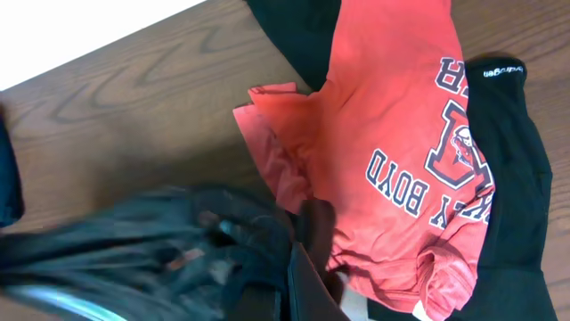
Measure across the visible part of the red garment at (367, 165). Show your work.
True span ≈ 28.0 cm
Opposite edges: (272, 189), (471, 141)
Span in the image = √((471 - 272)² + (189 - 141)²) = 205 px
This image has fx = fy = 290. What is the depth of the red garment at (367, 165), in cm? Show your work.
Depth = focal length × true span / span in the image = 290 × 28.0 / 205 = 39.6 cm
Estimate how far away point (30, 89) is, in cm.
57.8
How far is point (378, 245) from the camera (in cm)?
38.8
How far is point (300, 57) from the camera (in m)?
0.455
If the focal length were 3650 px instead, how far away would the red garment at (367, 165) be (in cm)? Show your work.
Depth = focal length × true span / span in the image = 3650 × 28.0 / 205 = 498.5 cm
